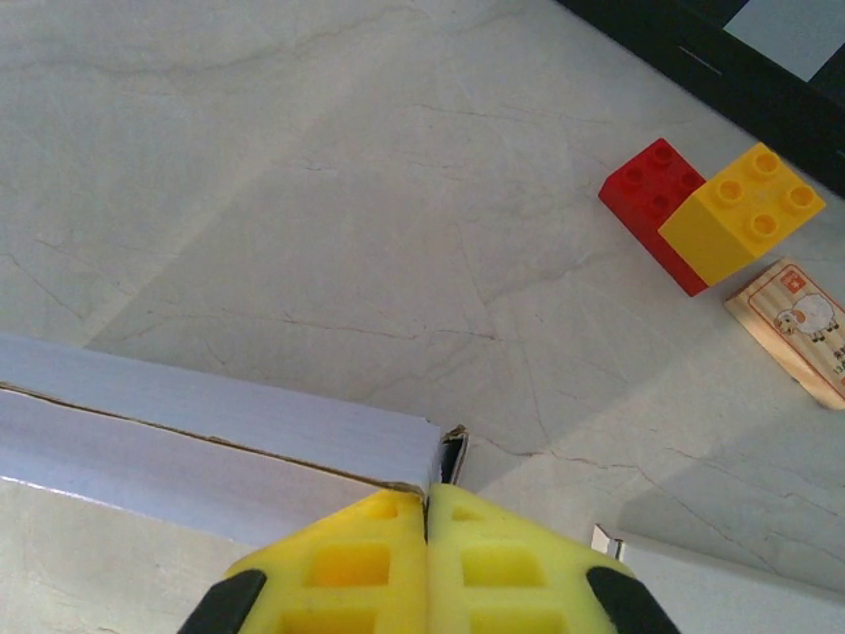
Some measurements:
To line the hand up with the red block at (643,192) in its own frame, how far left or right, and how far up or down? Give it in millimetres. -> It's 96 mm to the right and 23 mm up.
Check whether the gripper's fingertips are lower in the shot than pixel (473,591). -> No.
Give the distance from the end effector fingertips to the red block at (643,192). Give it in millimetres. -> 186 mm away.
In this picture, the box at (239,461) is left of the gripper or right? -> Hmm, left.
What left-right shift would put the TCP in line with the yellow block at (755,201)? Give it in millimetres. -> Looks like 116 mm to the right.
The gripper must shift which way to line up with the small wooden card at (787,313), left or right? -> Looks like right.
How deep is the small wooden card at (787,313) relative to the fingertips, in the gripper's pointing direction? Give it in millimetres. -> Something like 125 mm.
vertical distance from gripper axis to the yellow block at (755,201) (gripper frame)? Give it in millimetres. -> You need 30 mm up.
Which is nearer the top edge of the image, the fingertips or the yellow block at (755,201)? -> The yellow block at (755,201) is closer to the top edge than the fingertips.
